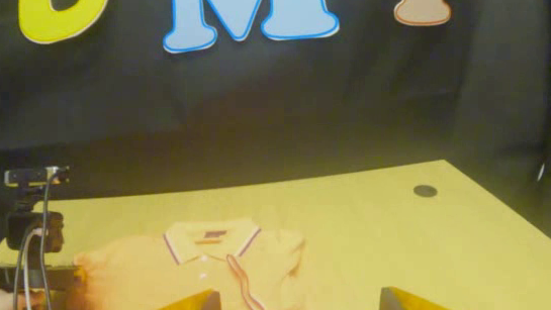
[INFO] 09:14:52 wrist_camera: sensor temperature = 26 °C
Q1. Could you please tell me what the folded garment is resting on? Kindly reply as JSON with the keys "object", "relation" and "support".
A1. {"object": "shirt", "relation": "on", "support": "table"}

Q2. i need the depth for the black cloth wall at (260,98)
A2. About 64.3 cm

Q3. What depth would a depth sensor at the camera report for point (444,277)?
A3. About 37.7 cm

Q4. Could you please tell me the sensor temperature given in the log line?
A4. 26 °C

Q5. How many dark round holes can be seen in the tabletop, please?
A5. One dark hole

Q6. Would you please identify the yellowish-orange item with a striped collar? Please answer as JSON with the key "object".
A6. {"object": "collared shirt"}

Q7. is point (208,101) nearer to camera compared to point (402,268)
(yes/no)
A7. No

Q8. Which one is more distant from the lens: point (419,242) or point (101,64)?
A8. Point (101,64)

